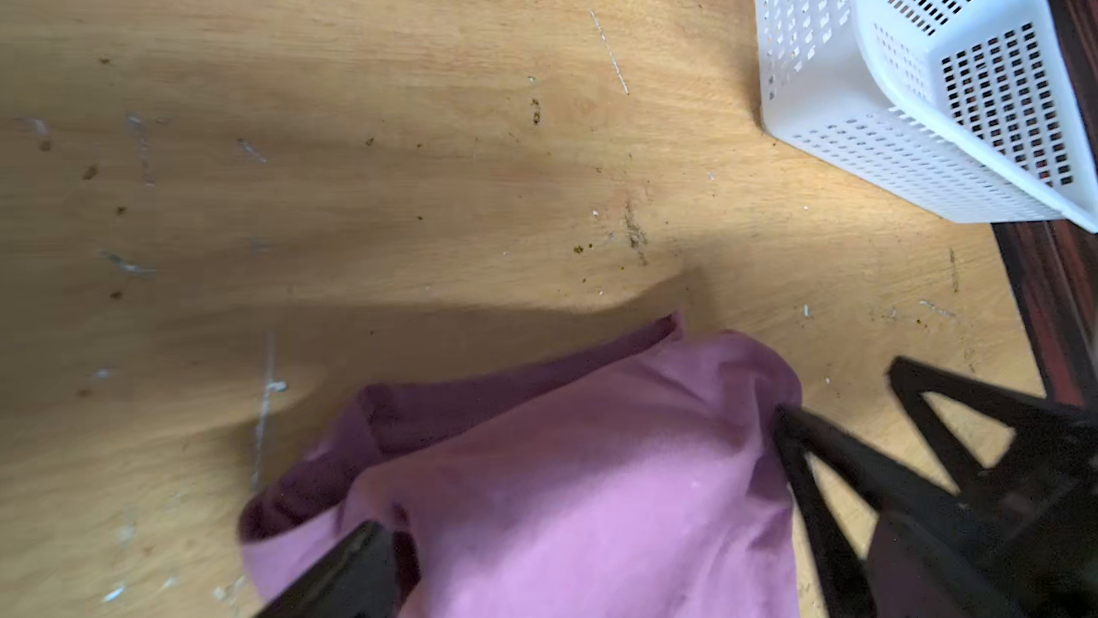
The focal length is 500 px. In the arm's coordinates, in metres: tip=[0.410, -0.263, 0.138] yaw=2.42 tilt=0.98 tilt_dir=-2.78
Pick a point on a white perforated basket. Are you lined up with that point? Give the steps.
White perforated basket: pixel (806, 10)
Going straight down, the gripper lands at: (512, 512)
Error right in the image: about 0.166 m
Error up in the image: about 0.249 m
Image right, in the arm's axes = (cos(yaw), sin(yaw)) = (cos(2.42), sin(2.42)) = (-0.751, 0.661)
Image up, in the arm's axes = (-sin(yaw), cos(yaw)) = (-0.661, -0.751)
Move = error right * image right + error up * image up = 0.166 * (-0.751, 0.661) + 0.249 * (-0.661, -0.751) = (-0.289, -0.077) m
Goal = tip + move = (0.410, -0.263) + (-0.289, -0.077) = (0.121, -0.340) m
Length of the move = sqrt((-0.289)^2 + (-0.077)^2) = 0.299 m
Lined up (within 0.02 m)? 0.299 >= 0.02, so no
